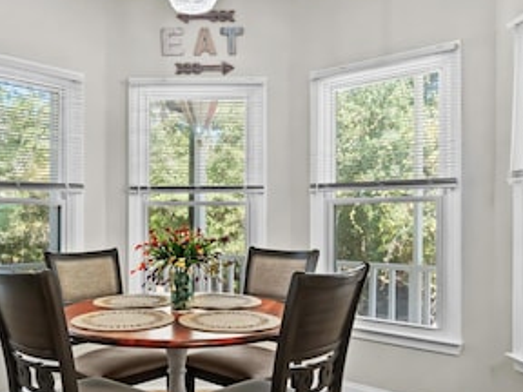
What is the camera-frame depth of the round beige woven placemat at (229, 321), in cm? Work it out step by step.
Edges: (177, 321), (280, 321)
Actual size across the line of sight ~ 40.4 cm
Size in the image = 280 - 177 = 103 px
Focal length ~ 550 px
Depth = focal length * actual size / size in the image = 550 * 40.4 / 103 = 215.7 cm
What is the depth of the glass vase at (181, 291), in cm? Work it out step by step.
Edges: (181, 268), (181, 310)
Actual size across the line of sight ~ 19.3 cm
Size in the image = 310 - 268 = 42 px
Depth = focal length * actual size / size in the image = 550 * 19.3 / 42 = 252.7 cm
